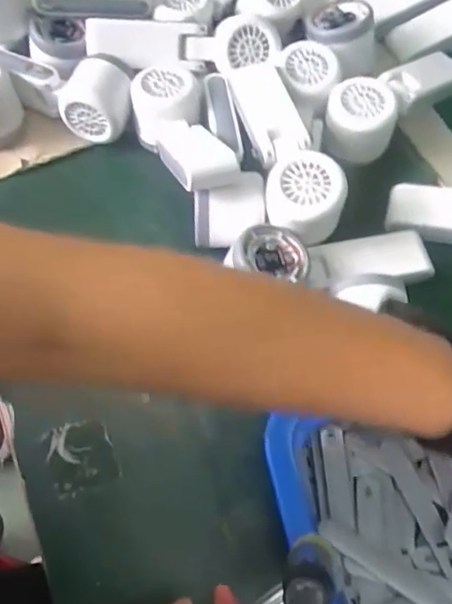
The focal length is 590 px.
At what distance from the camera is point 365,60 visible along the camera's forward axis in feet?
1.845

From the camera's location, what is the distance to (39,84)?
54.4 centimetres

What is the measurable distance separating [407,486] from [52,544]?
9.55 inches

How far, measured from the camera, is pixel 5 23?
0.554m

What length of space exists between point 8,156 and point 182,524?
0.372 metres

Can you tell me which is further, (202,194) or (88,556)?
(202,194)

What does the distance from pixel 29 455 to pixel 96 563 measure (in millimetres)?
91

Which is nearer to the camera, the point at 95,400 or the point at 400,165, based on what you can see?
the point at 95,400

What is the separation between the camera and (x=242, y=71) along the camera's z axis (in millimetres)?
538

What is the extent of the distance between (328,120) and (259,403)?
31.7 cm

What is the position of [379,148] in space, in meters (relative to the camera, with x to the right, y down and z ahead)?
(0.136, -0.136, 0.542)

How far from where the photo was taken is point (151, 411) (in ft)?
1.433

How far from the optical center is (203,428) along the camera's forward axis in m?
0.431

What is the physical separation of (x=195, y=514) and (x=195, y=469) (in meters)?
0.031

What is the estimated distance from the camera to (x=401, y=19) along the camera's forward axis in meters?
0.623

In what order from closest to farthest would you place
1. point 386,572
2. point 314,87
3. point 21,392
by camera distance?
point 386,572 → point 21,392 → point 314,87

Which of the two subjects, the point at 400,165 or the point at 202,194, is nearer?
the point at 202,194

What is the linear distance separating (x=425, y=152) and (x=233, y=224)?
8.30 inches

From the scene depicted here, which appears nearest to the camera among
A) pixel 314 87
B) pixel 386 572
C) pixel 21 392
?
pixel 386 572

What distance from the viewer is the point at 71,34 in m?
0.575

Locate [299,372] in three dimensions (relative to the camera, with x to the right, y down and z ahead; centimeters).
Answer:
(3.6, 3.5, 29.1)

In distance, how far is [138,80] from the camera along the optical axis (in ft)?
1.740

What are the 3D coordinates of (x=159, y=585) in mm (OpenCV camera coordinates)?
(-43, 183, 369)
